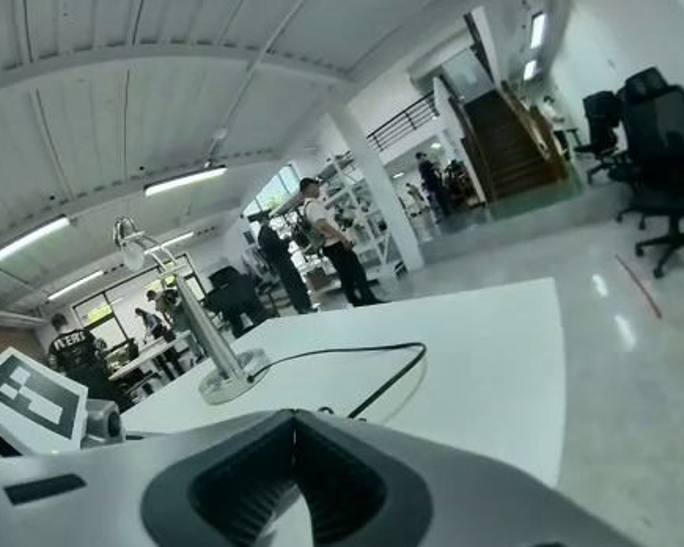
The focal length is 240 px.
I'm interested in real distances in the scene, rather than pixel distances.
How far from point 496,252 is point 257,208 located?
4357mm

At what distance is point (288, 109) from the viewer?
302.3 cm

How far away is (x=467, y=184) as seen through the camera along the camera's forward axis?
4.761 meters

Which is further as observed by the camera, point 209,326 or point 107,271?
point 107,271

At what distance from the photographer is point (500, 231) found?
9.200 feet

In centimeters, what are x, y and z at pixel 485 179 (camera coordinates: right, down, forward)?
(263.2, -170.1, 406.0)

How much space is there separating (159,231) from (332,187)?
11.318 feet

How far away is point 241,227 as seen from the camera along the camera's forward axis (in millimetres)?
4758

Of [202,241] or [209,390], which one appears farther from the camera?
[202,241]

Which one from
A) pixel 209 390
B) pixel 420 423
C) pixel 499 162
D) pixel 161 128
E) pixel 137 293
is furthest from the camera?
pixel 499 162

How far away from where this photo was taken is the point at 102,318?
3170 millimetres

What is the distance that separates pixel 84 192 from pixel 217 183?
7.619ft

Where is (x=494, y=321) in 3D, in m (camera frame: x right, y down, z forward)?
(0.180, 0.052, 0.260)

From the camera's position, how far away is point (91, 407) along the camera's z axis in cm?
8.2

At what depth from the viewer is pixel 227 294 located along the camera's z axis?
2177 mm

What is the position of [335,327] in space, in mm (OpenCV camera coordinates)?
(-11, 106, 461)

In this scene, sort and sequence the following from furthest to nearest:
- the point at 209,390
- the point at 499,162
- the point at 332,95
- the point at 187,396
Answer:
the point at 499,162 → the point at 332,95 → the point at 187,396 → the point at 209,390

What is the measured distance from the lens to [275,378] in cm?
35.6

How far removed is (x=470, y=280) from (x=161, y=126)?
3630 millimetres

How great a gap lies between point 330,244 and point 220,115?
2.090m

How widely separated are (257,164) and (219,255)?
202.2 cm

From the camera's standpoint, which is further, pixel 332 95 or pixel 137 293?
pixel 137 293

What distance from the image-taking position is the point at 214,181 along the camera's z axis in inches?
148.58
